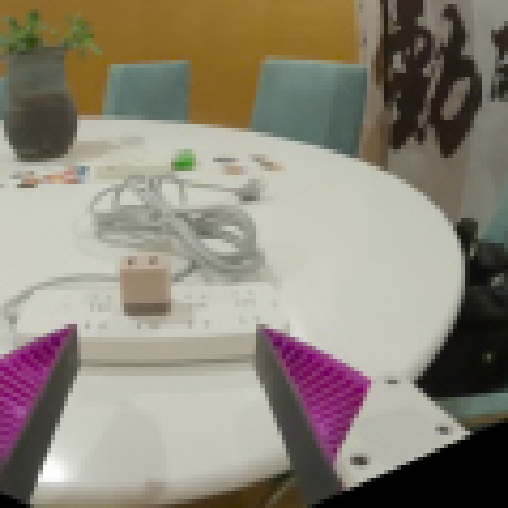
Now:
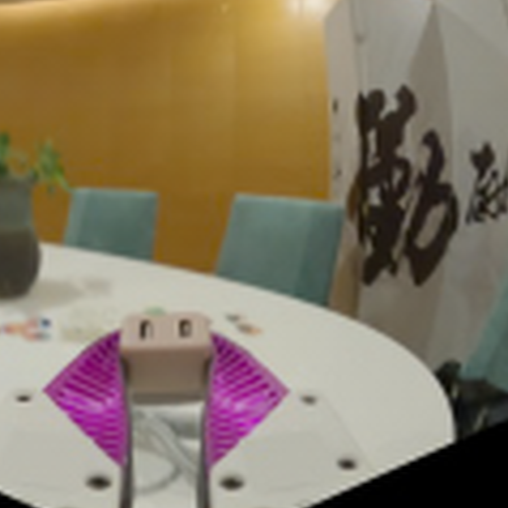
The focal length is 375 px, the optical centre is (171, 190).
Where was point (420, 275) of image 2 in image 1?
[446, 147]
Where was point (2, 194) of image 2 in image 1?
[36, 61]
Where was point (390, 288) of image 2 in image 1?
[417, 155]
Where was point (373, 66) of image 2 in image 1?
out of view
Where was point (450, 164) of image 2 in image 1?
[471, 41]
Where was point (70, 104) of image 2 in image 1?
out of view
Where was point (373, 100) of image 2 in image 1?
out of view
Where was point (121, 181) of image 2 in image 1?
[156, 59]
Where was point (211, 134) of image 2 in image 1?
[241, 8]
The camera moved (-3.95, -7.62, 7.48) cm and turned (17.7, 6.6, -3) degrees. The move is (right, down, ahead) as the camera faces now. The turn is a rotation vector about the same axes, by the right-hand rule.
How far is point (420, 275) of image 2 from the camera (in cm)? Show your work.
In image 1: (446, 147)
Lens distortion: too large to triangulate
Depth ≈ 125.2 cm
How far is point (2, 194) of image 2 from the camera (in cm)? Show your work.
In image 1: (36, 61)
Lens distortion: too large to triangulate
Depth ≈ 76.1 cm
